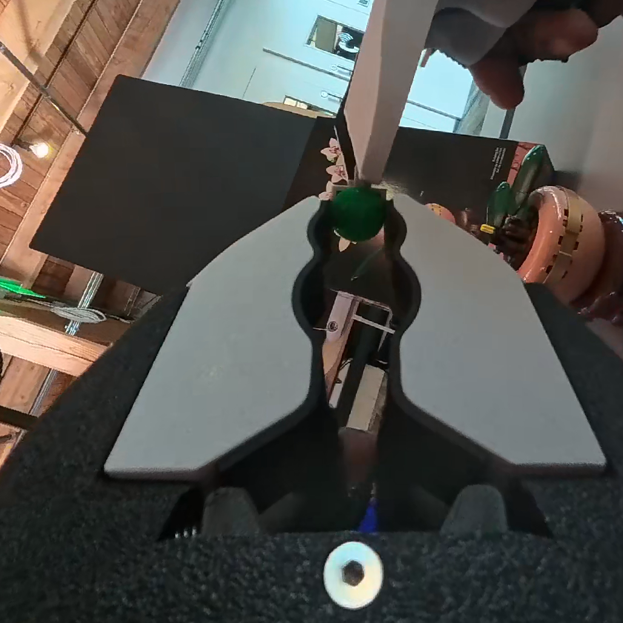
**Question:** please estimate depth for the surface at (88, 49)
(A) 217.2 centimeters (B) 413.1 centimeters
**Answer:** (B) 413.1 centimeters

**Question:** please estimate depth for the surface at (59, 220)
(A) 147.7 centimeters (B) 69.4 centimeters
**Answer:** (B) 69.4 centimeters

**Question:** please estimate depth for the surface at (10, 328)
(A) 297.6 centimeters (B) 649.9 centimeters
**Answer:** (A) 297.6 centimeters

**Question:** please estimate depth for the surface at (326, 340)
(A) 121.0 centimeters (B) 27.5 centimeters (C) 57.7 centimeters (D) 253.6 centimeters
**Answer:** (C) 57.7 centimeters

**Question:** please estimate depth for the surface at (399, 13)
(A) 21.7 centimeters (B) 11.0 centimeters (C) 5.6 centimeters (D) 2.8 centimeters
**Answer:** (B) 11.0 centimeters

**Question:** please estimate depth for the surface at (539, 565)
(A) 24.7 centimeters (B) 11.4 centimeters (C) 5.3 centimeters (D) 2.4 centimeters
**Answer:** (C) 5.3 centimeters

